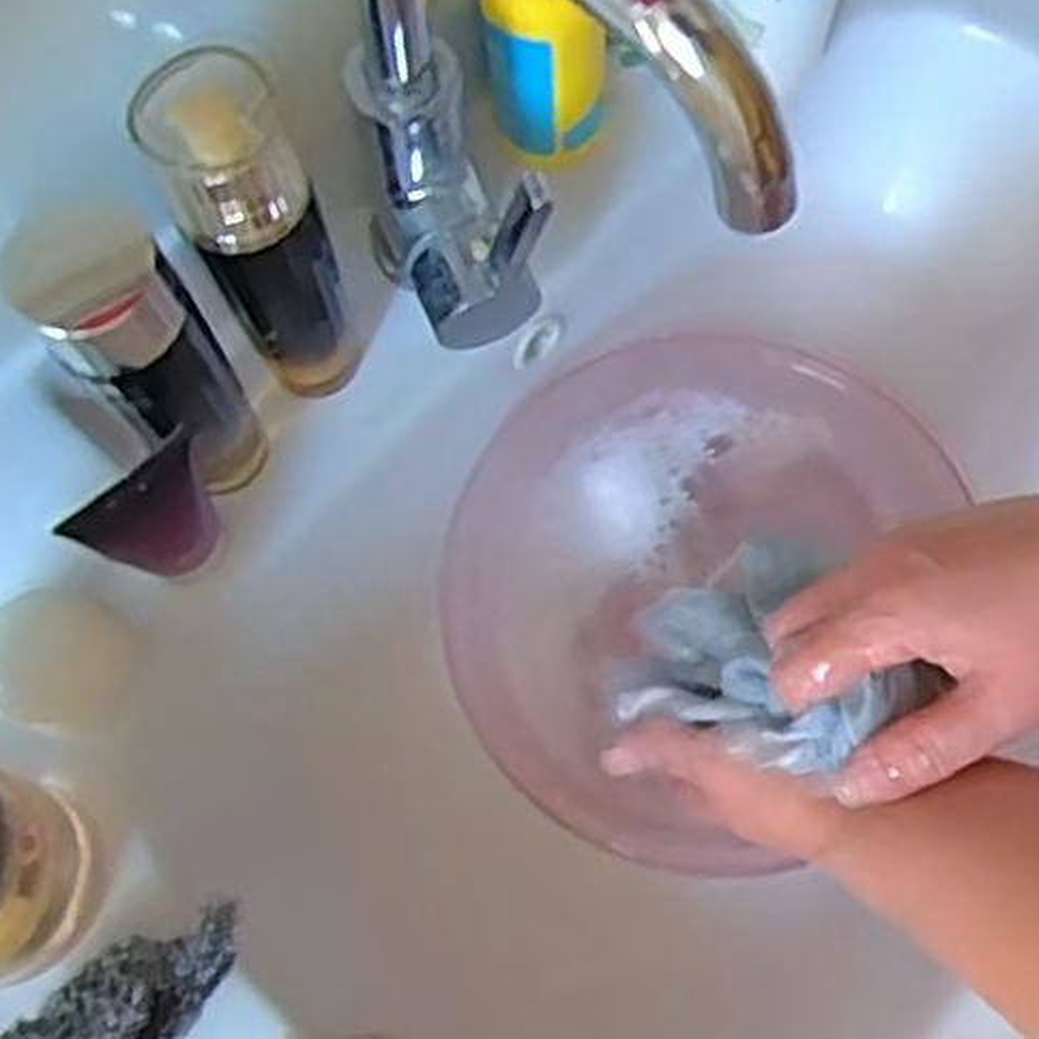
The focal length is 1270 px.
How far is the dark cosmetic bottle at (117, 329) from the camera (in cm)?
44.1
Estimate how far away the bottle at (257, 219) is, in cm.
45.6
